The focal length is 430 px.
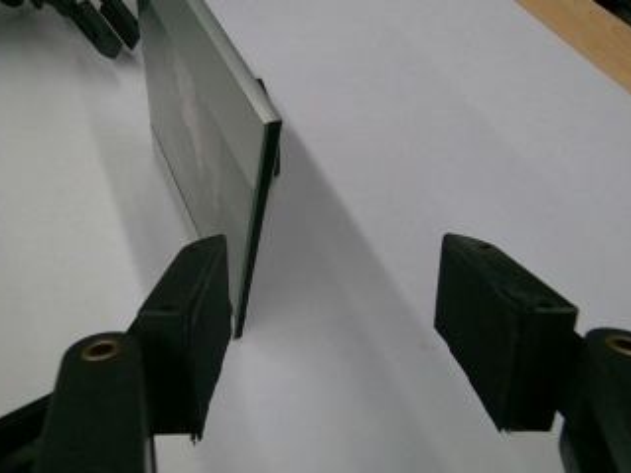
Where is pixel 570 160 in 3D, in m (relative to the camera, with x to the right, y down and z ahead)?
(0.182, -0.054, 0.313)

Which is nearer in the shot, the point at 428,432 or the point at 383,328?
the point at 428,432

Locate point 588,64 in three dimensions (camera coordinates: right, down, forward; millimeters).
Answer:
(225, -143, 361)

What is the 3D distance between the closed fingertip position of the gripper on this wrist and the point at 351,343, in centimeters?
14.5

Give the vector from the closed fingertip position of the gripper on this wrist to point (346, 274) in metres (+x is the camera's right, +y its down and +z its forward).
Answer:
(0.015, 0.017, 0.154)

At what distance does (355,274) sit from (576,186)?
0.557ft

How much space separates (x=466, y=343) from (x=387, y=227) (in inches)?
7.81

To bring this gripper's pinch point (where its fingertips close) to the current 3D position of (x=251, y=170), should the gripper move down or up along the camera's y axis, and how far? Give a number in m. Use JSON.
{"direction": "up", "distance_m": 0.028}

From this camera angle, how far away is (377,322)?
253 mm

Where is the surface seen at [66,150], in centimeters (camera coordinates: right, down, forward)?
(-18.6, -6.4, 31.1)

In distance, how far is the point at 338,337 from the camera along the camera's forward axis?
0.248 metres

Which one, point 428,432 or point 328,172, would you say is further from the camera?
point 328,172

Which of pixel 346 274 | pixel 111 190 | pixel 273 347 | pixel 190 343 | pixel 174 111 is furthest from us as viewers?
pixel 111 190

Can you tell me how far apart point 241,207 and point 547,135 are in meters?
0.267

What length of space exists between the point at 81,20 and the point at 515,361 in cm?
37.9

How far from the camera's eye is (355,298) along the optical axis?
259 millimetres

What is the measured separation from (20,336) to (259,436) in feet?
0.505

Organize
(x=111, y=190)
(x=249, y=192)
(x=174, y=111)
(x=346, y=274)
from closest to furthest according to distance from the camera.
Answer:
(x=249, y=192), (x=174, y=111), (x=346, y=274), (x=111, y=190)

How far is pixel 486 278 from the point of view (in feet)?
0.264

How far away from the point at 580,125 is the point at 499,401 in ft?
1.060

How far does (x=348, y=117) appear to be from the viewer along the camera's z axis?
33.0 centimetres

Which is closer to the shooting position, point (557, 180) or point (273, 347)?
point (273, 347)

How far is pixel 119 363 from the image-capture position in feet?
0.203

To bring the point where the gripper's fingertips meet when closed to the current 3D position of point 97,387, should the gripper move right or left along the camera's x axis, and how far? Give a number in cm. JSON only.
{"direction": "left", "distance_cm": 3.4}

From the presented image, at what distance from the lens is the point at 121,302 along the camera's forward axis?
0.839 ft

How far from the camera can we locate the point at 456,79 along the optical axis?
0.351 metres

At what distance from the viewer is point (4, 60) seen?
1.166 ft
